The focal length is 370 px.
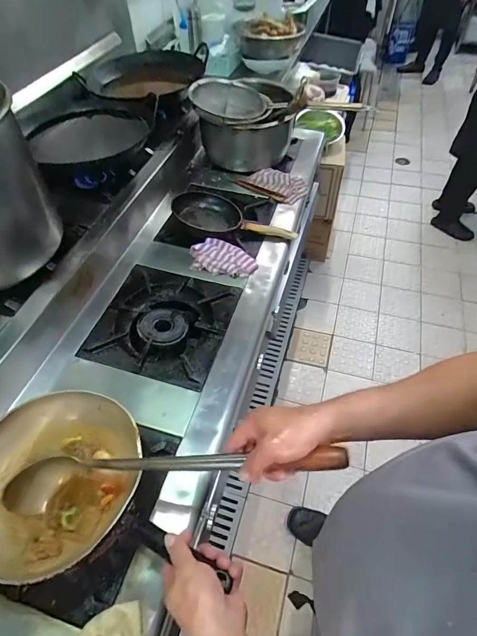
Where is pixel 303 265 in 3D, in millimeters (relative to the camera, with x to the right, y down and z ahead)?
(374, -304, 2119)

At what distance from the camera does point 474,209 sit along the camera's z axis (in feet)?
7.590

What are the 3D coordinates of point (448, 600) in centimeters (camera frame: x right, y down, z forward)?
(12.4, 16.7, 21.6)

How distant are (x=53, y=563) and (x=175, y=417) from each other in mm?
298

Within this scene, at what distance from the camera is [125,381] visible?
2.589 ft

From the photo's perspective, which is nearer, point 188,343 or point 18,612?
point 18,612

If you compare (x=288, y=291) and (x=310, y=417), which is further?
(x=288, y=291)

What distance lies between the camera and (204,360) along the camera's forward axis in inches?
32.27

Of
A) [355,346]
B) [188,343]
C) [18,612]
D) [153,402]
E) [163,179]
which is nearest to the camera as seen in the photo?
[18,612]

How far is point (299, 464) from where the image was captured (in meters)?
0.447

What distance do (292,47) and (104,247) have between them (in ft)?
4.392

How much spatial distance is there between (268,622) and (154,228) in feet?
4.173

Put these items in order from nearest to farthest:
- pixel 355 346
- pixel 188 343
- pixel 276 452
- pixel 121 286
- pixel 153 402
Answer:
pixel 276 452
pixel 153 402
pixel 188 343
pixel 121 286
pixel 355 346

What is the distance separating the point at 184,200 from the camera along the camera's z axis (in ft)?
3.732

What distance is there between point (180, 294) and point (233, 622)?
0.711 metres

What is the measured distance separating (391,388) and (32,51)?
5.919 ft

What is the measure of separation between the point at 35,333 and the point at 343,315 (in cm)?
148.3

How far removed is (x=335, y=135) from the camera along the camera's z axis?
169.4cm

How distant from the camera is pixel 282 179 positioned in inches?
47.69

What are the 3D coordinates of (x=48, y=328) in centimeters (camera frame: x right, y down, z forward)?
(-44.8, 2.4, 86.4)

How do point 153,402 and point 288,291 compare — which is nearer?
point 153,402

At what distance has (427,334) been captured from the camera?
182.3cm

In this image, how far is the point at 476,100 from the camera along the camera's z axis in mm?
1813
